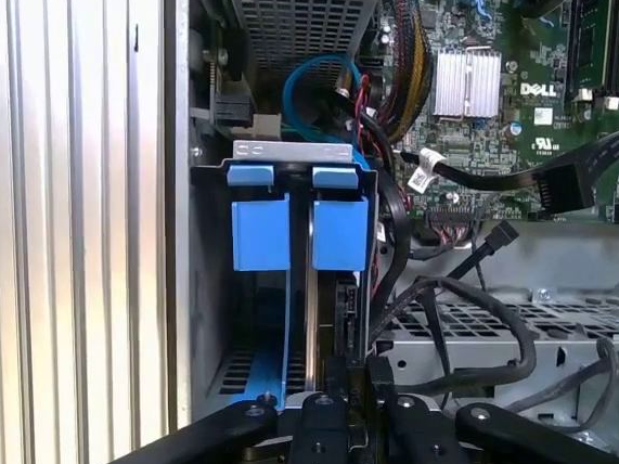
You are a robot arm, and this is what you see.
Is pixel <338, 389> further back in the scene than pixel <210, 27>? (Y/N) N
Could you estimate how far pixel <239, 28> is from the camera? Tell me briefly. Depth: 0.179 metres.
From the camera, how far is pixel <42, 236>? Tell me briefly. Close to 0.309 metres.
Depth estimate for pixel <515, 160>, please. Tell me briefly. Roughly 0.297 metres from the viewpoint.
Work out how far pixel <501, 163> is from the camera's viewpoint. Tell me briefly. Estimated at 0.296 metres.
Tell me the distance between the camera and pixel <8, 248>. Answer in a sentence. Pixel <8, 248> sits about 0.308 metres away.
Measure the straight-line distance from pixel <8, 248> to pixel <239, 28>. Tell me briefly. Best guess: 0.246 metres.
